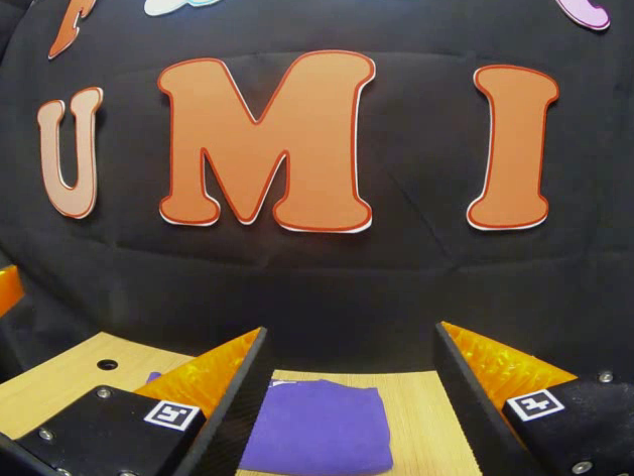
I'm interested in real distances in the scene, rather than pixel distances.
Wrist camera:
Operator: distance between pixel (460, 266) and pixel (323, 60)?
Robot: That's roughly 43 cm.
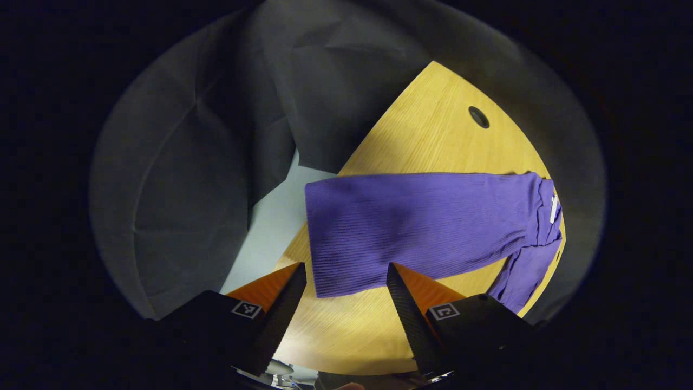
Operator: distance between pixel (260, 145) and pixel (417, 137)?
Robot: That's roughly 49 cm.
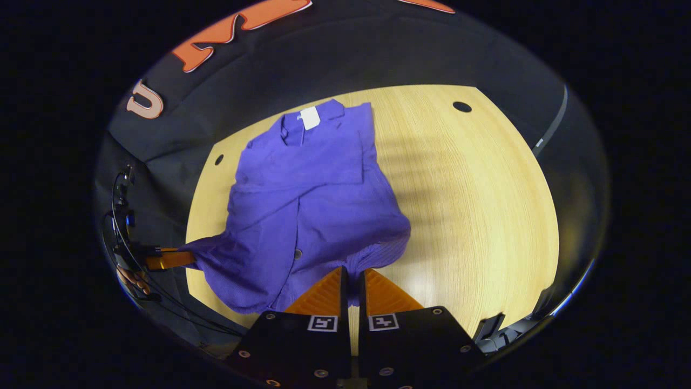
Operator: distance between pixel (388, 188) and pixel (307, 105)?
Robot: That's roughly 43 cm.
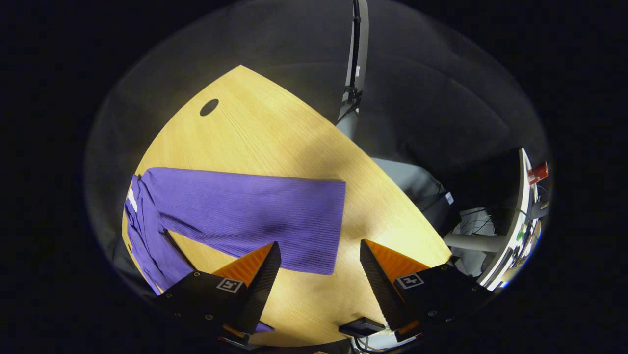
Operator: distance between pixel (301, 271) and pixel (398, 161)?
Robot: That's roughly 104 cm.
